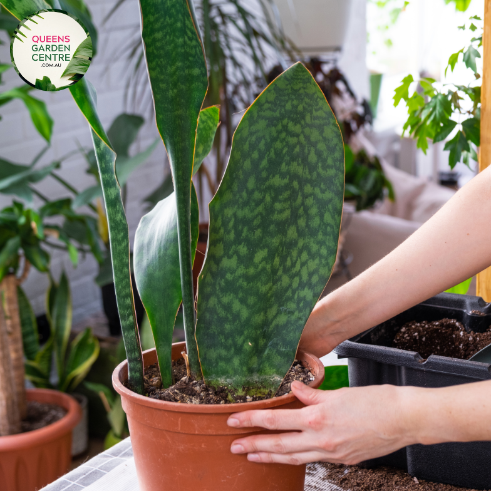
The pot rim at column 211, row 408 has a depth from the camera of 0.748 metres.
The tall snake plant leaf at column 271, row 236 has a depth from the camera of 0.783 metres.
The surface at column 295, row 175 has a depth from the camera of 0.775 metres.
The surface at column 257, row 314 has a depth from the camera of 0.797 metres.
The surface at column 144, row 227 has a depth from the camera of 0.860 metres.
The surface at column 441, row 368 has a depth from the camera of 0.823 metres.
